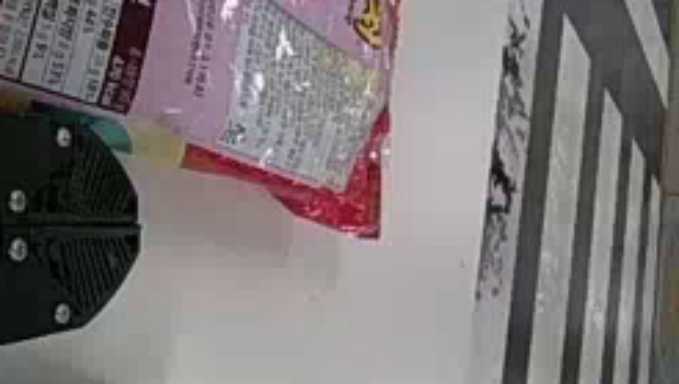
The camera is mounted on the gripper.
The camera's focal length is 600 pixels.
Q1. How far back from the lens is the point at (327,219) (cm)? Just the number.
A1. 28.1

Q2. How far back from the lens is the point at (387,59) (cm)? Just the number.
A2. 28.8

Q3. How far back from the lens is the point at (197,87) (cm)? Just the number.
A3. 19.2

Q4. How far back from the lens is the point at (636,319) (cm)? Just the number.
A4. 492.3

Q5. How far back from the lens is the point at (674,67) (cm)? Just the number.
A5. 610.3

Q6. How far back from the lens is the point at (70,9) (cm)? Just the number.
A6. 16.0

